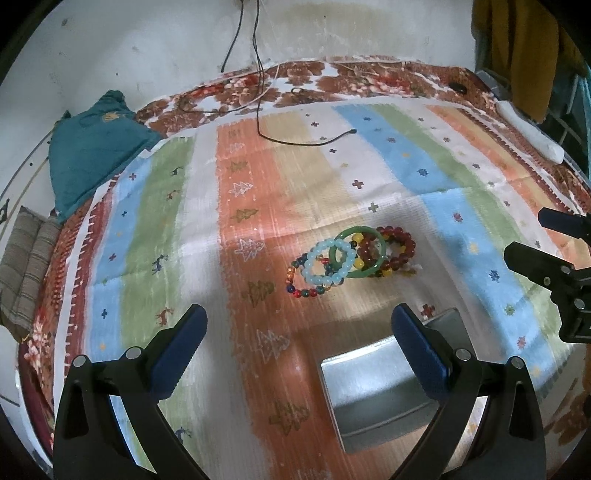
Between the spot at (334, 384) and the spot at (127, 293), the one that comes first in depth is the spot at (334, 384).
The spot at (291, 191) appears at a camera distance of 36cm.
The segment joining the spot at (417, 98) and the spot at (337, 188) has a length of 62cm.
